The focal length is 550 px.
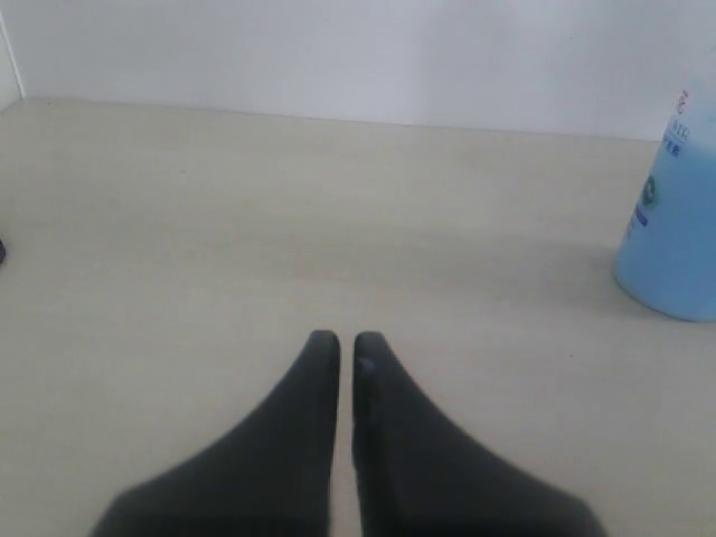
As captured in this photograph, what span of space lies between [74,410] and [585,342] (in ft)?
1.008

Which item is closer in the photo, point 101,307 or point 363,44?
point 101,307

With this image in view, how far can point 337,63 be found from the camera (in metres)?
0.597

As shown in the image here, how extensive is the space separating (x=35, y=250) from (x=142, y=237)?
0.078 m

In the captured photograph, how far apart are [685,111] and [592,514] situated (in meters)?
0.237

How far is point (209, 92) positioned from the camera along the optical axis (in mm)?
640

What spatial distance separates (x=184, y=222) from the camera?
0.461 m

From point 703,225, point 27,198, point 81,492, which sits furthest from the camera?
point 27,198

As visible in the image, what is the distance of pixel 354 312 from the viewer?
1.227ft

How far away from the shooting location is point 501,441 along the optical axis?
0.965 ft

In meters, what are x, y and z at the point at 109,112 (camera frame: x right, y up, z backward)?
(-0.288, 0.153, -0.649)

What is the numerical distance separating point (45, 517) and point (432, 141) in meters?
0.474

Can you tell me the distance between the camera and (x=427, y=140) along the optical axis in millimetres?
601

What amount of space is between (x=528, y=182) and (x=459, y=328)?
0.220 meters

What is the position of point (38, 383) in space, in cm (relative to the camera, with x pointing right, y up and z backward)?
(-18.4, -8.1, -32.3)

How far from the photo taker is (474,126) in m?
0.621

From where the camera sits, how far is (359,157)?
56.6cm

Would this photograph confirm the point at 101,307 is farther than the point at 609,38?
No

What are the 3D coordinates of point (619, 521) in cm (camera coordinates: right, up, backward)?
(12.3, -13.0, -26.0)

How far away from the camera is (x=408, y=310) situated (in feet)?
1.235

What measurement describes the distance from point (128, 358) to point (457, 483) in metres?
0.318

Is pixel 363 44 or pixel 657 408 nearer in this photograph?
pixel 657 408

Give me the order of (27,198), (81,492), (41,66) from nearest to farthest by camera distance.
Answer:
(81,492) < (27,198) < (41,66)
